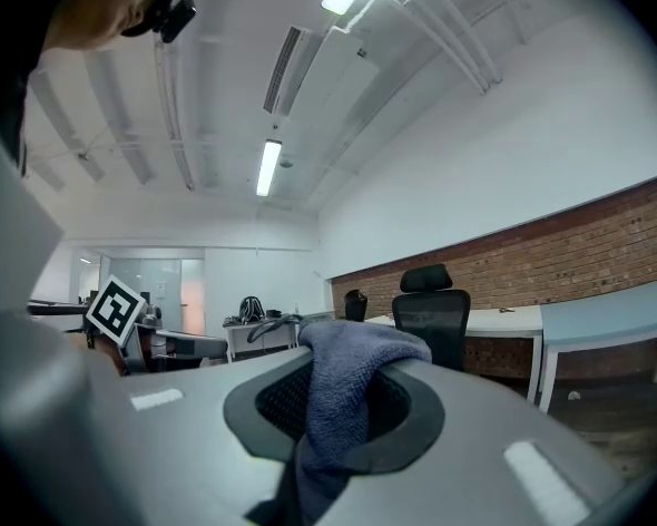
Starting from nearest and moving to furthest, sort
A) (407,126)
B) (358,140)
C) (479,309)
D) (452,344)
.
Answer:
(452,344) → (479,309) → (407,126) → (358,140)

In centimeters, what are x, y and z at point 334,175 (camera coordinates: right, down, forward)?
(9.3, -152.9, 275.0)

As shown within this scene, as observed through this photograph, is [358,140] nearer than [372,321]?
No

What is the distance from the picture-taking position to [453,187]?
130.0 cm

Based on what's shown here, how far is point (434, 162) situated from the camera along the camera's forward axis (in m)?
1.44

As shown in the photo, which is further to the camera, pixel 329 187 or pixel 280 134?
pixel 329 187

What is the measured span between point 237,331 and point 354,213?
3063 millimetres

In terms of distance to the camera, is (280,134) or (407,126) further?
(280,134)

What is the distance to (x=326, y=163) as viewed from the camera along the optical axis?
2502mm

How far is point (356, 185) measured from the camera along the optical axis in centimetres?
267.2

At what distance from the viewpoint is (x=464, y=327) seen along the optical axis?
735 mm

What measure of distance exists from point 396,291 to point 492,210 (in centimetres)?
146.9

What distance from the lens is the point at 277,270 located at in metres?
3.44

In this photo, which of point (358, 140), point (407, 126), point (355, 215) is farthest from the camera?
point (355, 215)

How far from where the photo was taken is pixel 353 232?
2780mm

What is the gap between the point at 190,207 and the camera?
9.475 ft

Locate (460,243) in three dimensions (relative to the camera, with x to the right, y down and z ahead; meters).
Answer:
(1.294, -0.202, 1.374)

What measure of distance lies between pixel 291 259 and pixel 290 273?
321mm

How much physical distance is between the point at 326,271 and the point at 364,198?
5.774 feet

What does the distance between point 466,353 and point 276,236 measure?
372.6 cm

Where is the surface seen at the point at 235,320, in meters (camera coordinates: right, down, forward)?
(-1.441, 0.871, 2.351)

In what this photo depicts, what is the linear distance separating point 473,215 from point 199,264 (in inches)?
180.14

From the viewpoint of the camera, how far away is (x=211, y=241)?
2.98 m
